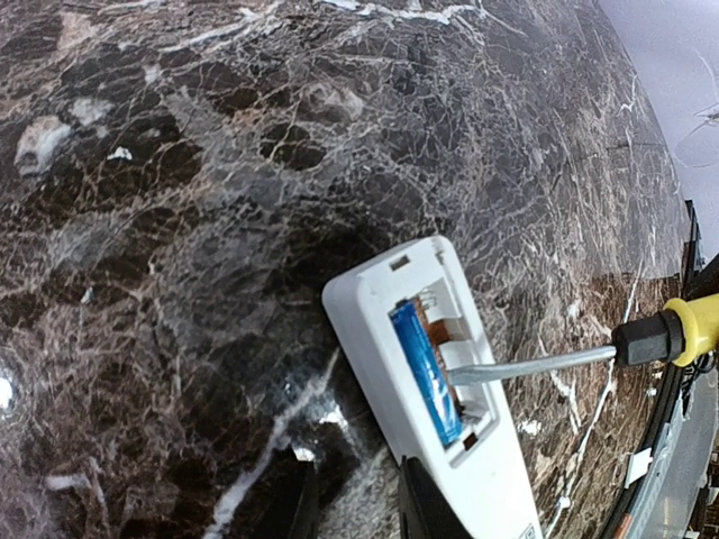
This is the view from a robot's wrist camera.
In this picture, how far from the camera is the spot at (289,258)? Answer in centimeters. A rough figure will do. 10 centimeters
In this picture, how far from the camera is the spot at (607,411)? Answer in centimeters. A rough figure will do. 19 centimeters
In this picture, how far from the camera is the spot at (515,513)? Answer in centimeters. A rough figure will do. 11 centimeters
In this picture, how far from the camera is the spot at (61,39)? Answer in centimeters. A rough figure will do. 7 centimeters
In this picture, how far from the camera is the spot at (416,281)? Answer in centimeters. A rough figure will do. 10 centimeters
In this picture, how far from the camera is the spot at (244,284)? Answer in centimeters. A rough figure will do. 9 centimeters
